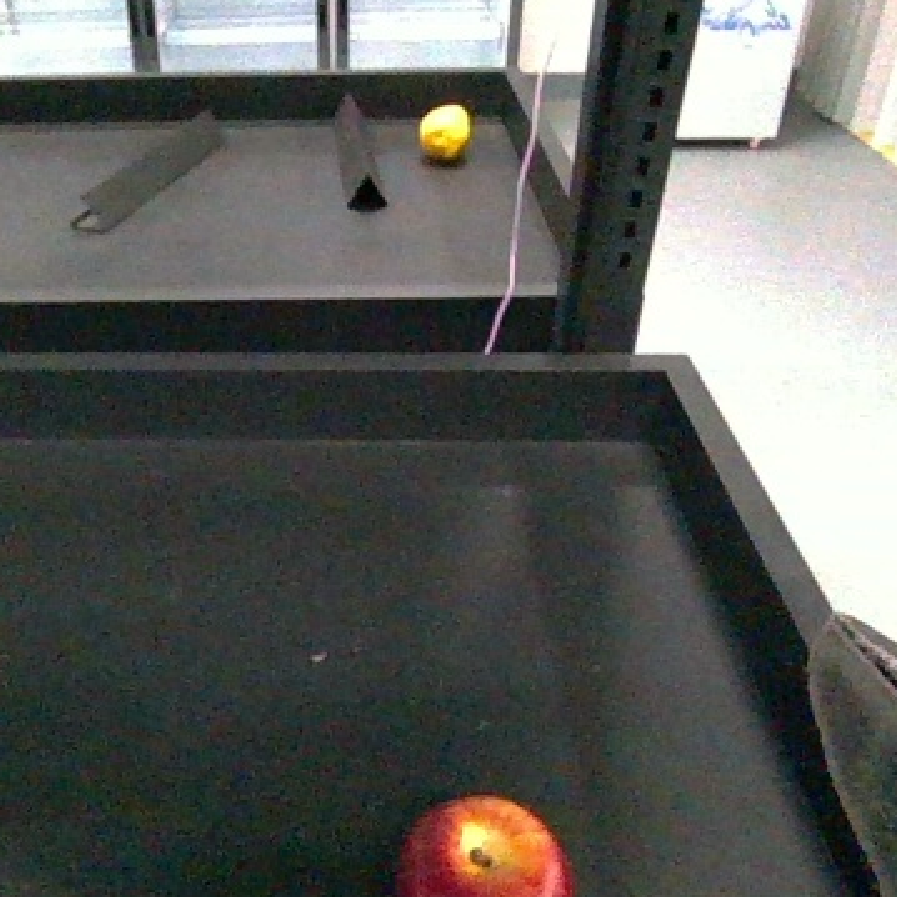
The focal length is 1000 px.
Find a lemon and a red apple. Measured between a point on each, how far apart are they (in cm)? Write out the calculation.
Lemon: at (446, 128), depth ~ 134.2 cm
Red apple: at (483, 870), depth ~ 44.5 cm
Difference across the image ~ 60.5 cm
Depth difference = 134.2 - 44.5 = 89.7 cm
Total distance = sqrt(difference across the image**2 + depth difference**2) = sqrt(60.5**2 + 89.7**2) = 108.2 cm
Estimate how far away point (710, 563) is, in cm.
68.8
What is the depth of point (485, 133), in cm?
146.1
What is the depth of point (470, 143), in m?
1.419
